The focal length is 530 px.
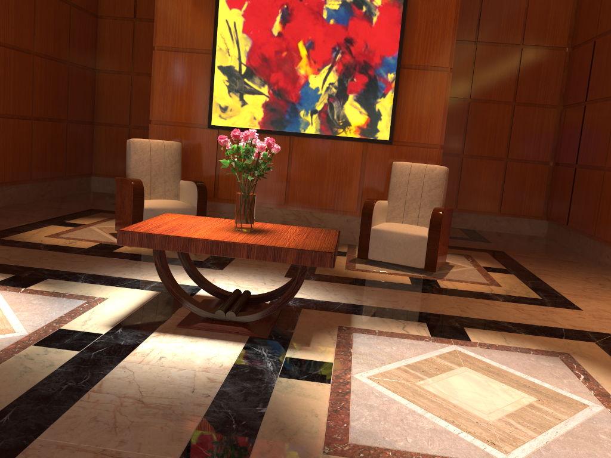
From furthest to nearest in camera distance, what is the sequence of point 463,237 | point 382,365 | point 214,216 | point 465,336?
point 463,237
point 214,216
point 465,336
point 382,365

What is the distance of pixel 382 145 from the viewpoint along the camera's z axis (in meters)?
5.64

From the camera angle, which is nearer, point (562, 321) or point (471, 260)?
point (562, 321)

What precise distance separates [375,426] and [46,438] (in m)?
1.20

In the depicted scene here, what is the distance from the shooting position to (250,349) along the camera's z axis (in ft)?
8.96

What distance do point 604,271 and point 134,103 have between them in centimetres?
670

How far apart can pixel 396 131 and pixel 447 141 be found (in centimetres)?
236

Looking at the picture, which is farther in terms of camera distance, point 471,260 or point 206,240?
point 471,260

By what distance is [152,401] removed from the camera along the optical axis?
2.13m

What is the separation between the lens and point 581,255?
6.43m

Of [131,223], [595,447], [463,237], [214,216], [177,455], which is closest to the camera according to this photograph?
[177,455]

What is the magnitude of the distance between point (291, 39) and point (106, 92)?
3887 mm

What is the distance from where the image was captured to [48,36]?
683 centimetres

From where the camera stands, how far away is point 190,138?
585 cm

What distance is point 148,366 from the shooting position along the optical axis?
2.43 metres

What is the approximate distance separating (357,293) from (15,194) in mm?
4812

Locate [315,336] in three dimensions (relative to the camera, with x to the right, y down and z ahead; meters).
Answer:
(0.06, 0.73, 2.99)

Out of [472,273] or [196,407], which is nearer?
[196,407]

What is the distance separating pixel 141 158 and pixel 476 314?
135 inches

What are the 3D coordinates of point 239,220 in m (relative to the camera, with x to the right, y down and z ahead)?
(-0.38, 0.07, 3.08)

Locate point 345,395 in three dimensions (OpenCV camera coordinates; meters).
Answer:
(0.17, 0.82, 2.31)

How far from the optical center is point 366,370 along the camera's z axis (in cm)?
259

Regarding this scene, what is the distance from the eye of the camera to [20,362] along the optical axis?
236cm
